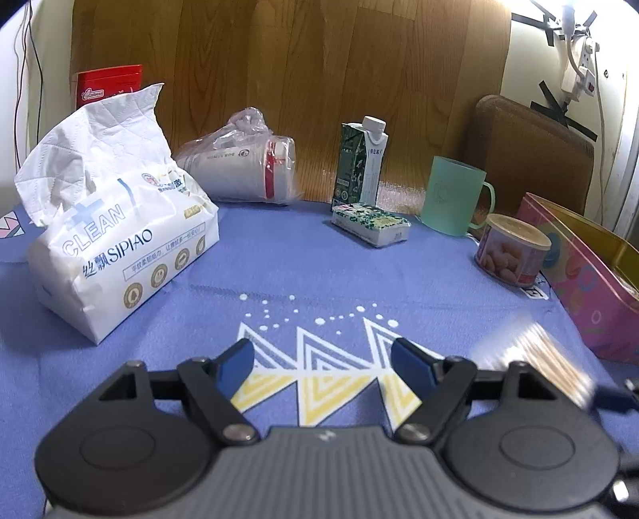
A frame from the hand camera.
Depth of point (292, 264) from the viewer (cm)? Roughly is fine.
25cm
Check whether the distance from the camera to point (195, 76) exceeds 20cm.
Yes
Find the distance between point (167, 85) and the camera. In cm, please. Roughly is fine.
34cm
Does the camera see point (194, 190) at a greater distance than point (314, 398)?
Yes
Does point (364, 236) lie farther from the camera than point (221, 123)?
No
